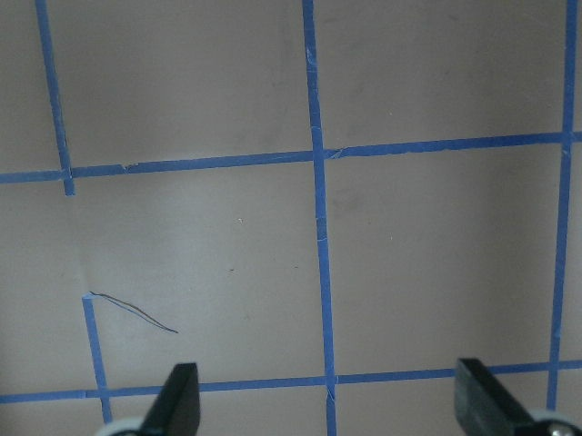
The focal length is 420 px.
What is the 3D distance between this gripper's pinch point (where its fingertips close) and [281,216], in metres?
0.267

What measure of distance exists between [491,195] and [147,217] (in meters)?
0.339

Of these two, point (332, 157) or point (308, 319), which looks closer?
point (332, 157)

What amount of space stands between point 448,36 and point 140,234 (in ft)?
1.146

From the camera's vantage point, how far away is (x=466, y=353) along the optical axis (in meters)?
0.447

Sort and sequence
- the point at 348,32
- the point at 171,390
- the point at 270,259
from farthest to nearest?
the point at 270,259, the point at 348,32, the point at 171,390

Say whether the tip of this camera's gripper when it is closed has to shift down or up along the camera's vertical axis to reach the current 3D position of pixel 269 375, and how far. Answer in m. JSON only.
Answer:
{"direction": "down", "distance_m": 0.111}

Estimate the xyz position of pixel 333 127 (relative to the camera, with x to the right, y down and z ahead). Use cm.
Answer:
(3.8, -8.6, 40.2)

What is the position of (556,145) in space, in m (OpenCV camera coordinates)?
(0.253, -0.069, 0.404)

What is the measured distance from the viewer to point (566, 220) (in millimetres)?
418

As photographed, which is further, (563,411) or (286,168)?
(563,411)

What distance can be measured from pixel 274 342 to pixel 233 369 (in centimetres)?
5.4

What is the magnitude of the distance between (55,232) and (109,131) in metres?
0.117

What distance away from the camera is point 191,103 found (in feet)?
1.309

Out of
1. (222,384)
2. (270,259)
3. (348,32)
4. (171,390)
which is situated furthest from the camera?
(222,384)

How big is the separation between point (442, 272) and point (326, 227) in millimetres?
127

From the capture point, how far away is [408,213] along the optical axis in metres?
0.418

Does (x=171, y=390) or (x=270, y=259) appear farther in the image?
(x=270, y=259)

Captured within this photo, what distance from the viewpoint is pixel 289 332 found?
444mm

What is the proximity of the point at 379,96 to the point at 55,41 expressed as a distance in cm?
30.6

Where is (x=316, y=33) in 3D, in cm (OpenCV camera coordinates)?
(2.2, -16.9, 38.6)

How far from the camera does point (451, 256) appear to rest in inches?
16.78

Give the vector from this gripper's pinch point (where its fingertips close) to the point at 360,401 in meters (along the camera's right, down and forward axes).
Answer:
(0.062, 0.141, 0.298)

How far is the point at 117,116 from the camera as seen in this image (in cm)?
40.2

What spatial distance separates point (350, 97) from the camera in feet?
1.303

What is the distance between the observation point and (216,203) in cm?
41.8

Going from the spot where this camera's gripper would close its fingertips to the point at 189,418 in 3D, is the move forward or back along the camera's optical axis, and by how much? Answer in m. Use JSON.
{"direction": "back", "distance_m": 0.028}
